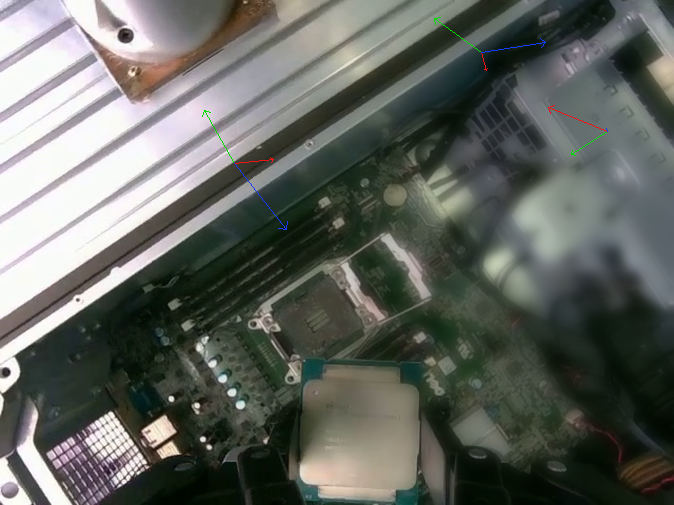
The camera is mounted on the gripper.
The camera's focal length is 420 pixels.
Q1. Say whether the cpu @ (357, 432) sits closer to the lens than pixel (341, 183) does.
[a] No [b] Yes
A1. [b]

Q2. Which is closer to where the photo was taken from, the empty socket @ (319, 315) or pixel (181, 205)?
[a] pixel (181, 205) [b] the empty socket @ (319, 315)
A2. [a]

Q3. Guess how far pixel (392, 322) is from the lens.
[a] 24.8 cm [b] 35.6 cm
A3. [b]

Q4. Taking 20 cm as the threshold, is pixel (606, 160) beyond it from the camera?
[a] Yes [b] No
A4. [a]

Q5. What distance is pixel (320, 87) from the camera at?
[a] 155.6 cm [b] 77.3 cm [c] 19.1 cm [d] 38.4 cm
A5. [d]

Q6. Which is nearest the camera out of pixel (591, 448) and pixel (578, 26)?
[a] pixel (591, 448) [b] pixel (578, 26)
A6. [b]

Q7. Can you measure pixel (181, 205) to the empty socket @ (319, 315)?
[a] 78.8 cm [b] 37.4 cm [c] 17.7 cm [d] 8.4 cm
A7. [c]

